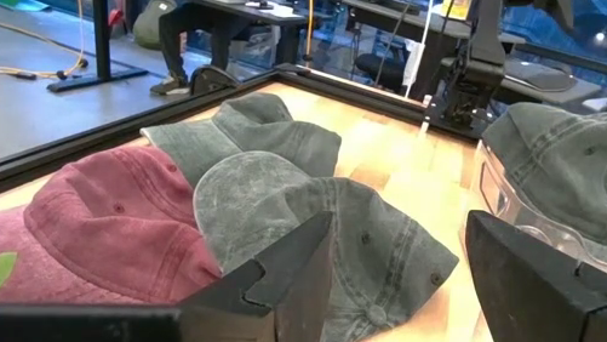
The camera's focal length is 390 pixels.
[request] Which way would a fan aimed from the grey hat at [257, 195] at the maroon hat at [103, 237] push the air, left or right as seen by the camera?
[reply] left
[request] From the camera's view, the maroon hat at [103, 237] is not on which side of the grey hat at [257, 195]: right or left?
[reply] right
